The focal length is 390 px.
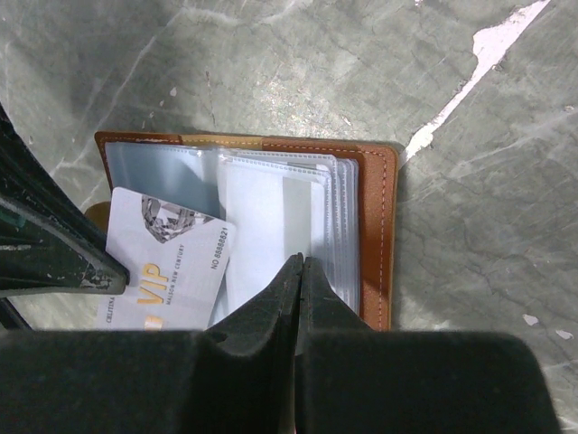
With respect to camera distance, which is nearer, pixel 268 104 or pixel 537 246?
pixel 537 246

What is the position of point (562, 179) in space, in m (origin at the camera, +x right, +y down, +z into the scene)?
(0.081, -0.011, 0.110)

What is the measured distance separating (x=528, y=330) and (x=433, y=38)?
10.3 centimetres

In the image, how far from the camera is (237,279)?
0.608ft

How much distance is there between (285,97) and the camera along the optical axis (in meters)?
0.152

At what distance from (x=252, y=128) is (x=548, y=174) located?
4.37 inches

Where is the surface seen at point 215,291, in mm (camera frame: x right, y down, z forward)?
(-35, 36, 193)

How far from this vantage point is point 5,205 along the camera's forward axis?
0.157 meters

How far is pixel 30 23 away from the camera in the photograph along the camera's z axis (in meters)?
0.227

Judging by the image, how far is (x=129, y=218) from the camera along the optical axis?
0.181 meters

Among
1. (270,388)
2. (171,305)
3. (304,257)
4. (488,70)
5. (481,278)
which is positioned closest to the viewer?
(270,388)

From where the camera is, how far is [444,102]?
0.397 ft

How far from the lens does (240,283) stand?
0.608 ft

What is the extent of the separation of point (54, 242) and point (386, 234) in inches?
5.47

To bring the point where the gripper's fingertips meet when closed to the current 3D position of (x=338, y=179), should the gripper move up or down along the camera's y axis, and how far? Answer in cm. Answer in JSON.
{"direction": "up", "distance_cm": 3.2}

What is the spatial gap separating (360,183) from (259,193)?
0.042m

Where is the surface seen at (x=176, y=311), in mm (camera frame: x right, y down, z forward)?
(-56, 47, 200)

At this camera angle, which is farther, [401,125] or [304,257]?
[304,257]

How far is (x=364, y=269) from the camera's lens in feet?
0.496

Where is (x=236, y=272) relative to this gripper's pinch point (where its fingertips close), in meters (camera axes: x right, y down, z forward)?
(-0.030, 0.008, 0.035)

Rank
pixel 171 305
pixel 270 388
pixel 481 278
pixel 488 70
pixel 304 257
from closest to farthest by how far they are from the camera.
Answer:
pixel 270 388, pixel 488 70, pixel 481 278, pixel 304 257, pixel 171 305

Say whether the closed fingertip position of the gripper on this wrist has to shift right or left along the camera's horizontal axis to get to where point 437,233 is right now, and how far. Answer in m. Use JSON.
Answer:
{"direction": "right", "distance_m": 0.048}

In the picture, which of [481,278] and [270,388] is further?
[481,278]

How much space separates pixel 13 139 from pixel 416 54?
165 millimetres

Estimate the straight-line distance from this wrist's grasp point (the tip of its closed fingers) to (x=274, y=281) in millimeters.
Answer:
37

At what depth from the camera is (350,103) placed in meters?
0.139

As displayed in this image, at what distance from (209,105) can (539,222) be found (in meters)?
0.137
